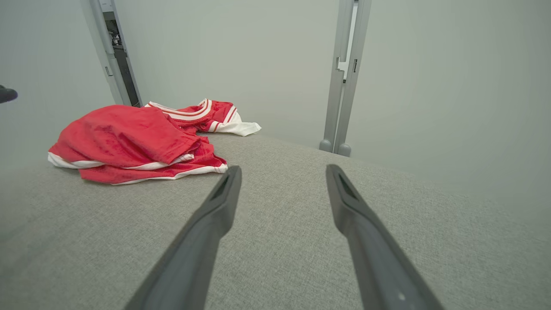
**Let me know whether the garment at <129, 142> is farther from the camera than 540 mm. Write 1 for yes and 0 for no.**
0

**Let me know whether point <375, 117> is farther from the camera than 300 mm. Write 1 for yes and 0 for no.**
1

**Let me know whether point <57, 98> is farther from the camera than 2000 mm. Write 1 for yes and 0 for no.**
0

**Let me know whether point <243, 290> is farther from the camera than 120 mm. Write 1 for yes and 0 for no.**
1

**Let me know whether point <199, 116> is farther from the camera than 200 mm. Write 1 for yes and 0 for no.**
1

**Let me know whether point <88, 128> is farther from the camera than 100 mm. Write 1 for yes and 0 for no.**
1

